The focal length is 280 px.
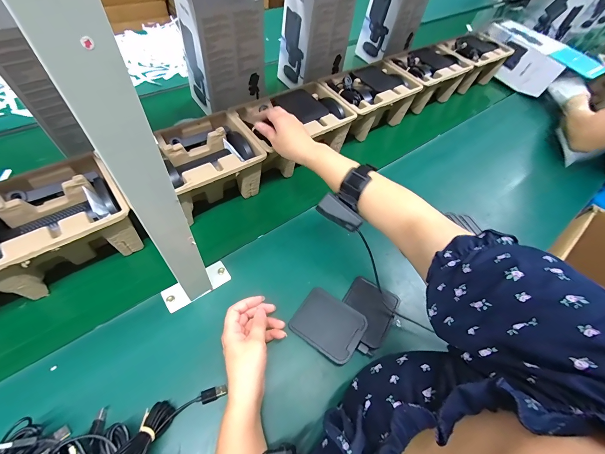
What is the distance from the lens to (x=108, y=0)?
1317mm

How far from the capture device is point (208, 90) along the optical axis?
0.619 metres

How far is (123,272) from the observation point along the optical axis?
52.4cm

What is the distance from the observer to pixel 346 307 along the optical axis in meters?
0.437

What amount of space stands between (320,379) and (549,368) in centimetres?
27.5

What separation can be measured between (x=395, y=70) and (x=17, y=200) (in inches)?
31.09

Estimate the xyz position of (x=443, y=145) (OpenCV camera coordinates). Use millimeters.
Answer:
(355, -205, 704)

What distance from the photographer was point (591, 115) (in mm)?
713

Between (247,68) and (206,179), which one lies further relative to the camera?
(247,68)

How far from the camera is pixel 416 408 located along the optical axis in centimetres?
20.0

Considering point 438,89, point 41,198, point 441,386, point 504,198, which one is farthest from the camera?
point 438,89

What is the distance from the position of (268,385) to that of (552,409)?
1.034ft

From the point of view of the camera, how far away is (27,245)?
1.119ft

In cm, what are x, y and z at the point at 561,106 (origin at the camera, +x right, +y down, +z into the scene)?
(78.0, -36.4, 84.2)

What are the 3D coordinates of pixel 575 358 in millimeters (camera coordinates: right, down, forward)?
(163, 79, 167)

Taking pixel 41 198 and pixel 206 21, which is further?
pixel 206 21

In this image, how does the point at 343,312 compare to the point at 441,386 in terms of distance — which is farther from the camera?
the point at 343,312

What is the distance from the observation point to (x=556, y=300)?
0.197m

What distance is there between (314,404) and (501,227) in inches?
22.73

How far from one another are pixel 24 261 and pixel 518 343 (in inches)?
19.96

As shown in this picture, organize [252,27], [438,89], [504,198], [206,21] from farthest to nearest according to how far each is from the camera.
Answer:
[438,89], [504,198], [252,27], [206,21]

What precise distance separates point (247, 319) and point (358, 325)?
164 mm

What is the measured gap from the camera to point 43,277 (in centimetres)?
40.9
